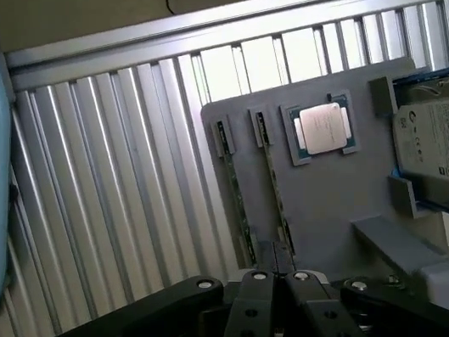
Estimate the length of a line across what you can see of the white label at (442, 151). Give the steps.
Physical size ≈ 5.9 cm
Endpoints: (437, 101), (445, 179)
Size in the image = sqrt((445 - 437)^2 + (179 - 101)^2) = 78 px
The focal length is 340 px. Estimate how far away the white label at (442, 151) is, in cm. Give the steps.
Depth = focal length * physical size / size in the image = 340 * 5.9 / 78 = 25.7 cm
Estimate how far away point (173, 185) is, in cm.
32.8
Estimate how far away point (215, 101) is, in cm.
31.6
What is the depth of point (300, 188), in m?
0.322
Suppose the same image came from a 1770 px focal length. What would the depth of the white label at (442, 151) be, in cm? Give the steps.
Depth = focal length * physical size / size in the image = 1770 * 5.9 / 78 = 133.9 cm
